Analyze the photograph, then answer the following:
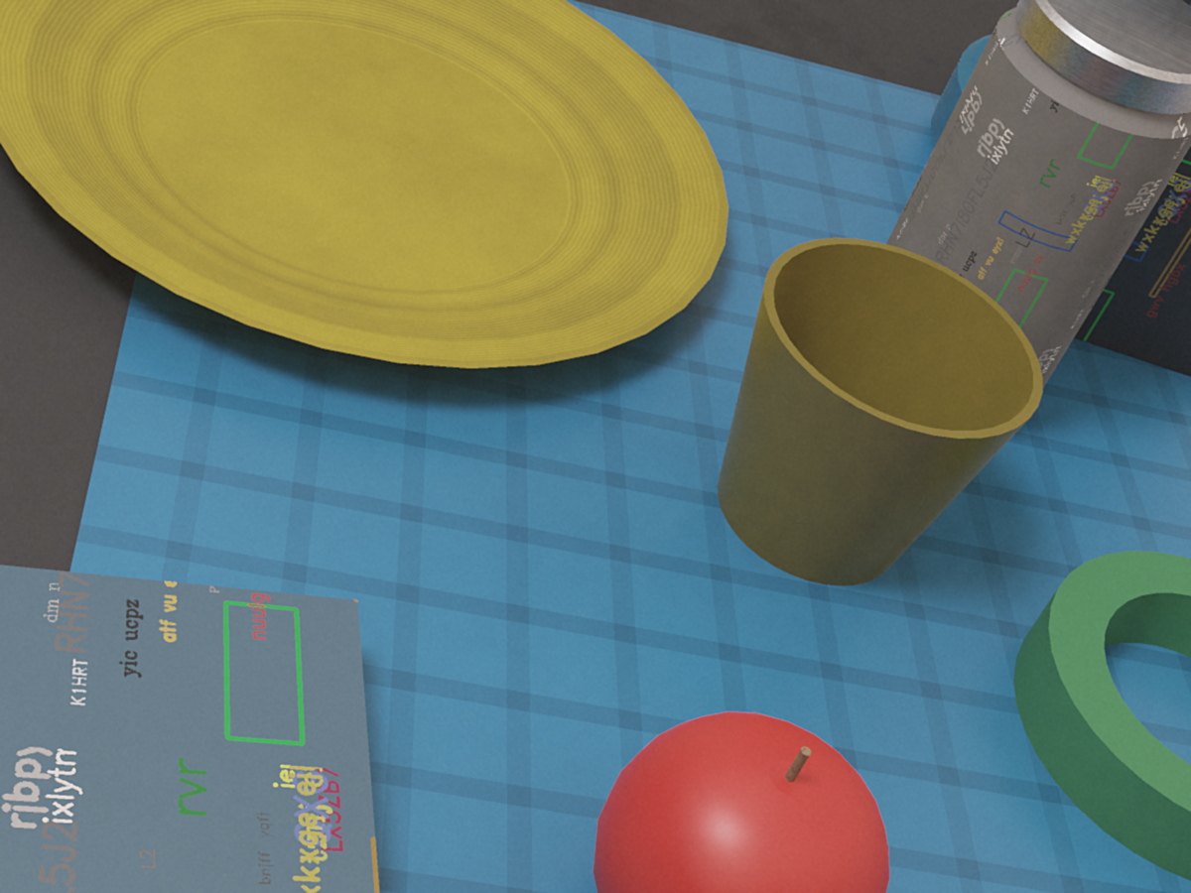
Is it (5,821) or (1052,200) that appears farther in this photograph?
(1052,200)

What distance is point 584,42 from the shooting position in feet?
2.51

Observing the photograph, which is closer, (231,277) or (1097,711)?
(1097,711)

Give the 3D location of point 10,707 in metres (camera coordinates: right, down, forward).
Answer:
(-0.134, 0.060, 0.455)

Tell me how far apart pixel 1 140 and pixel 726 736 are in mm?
304

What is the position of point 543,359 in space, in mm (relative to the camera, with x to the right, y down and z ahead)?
(-16, -27, 611)

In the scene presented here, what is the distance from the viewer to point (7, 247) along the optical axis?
60.5 centimetres

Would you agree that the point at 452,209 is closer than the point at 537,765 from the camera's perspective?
No

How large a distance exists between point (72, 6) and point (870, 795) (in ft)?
1.31

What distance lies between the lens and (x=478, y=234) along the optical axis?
2.216ft

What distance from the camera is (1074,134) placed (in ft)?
1.97

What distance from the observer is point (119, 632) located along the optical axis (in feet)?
1.57

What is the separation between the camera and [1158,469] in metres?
0.70

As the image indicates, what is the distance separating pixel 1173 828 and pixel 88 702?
29.7 cm

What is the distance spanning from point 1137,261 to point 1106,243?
10.3 centimetres

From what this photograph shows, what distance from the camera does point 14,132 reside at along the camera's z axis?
2.017 ft

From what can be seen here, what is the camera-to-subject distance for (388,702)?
52.0 centimetres
